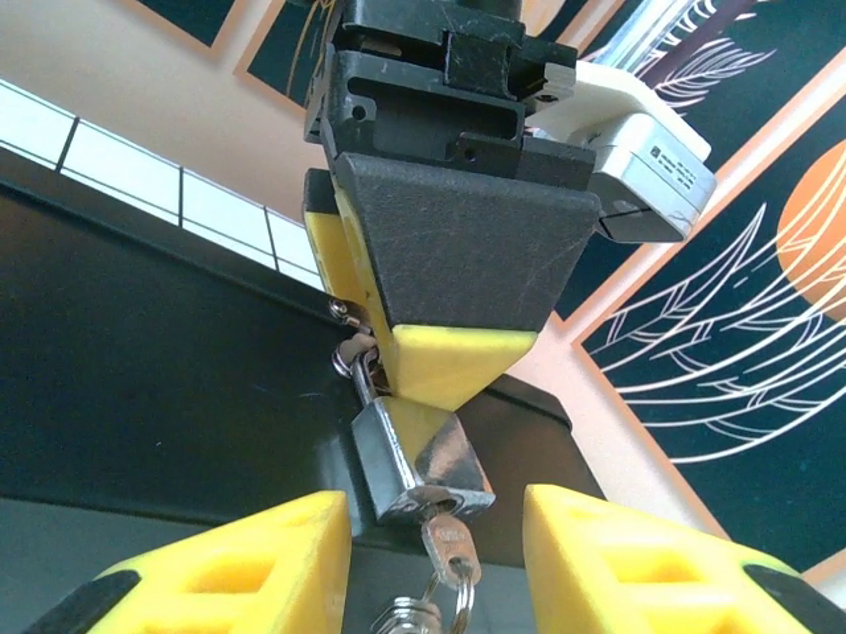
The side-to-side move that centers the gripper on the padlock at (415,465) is 4 mm to the left.
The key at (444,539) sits 30 mm from the gripper's fingertips.
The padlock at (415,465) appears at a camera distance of 118 mm.
